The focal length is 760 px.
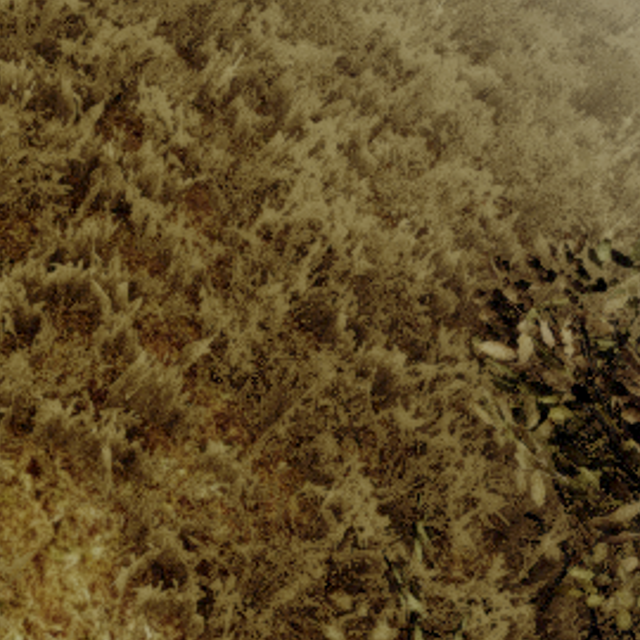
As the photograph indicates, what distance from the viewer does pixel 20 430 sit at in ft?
11.6

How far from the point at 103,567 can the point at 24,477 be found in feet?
1.65

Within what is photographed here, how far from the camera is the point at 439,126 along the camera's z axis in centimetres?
608

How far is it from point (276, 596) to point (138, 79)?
9.82 feet

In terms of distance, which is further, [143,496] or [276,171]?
[276,171]

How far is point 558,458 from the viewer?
330 centimetres

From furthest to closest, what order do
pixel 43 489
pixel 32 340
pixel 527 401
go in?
pixel 32 340
pixel 43 489
pixel 527 401

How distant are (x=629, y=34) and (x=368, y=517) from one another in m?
6.98

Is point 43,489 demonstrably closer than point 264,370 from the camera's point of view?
Yes

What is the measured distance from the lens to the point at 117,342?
376 centimetres

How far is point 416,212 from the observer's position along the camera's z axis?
17.1 feet

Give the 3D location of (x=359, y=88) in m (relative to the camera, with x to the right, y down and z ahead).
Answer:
(0.31, -1.85, 5.81)

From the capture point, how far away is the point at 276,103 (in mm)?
5359

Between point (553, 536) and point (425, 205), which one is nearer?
point (553, 536)

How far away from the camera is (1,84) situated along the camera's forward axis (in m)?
4.21

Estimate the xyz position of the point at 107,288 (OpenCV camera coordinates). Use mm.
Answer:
(-1101, -186, 3923)

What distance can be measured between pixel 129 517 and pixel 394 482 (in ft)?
4.32

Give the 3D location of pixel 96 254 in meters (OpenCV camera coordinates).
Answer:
(-1.13, -0.34, 3.76)

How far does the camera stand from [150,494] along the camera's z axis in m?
3.36

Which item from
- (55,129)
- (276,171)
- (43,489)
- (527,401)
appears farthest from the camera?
(276,171)

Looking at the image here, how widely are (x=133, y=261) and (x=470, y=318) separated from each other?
2.25 m

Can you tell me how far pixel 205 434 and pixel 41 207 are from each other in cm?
155

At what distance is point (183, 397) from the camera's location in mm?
3589
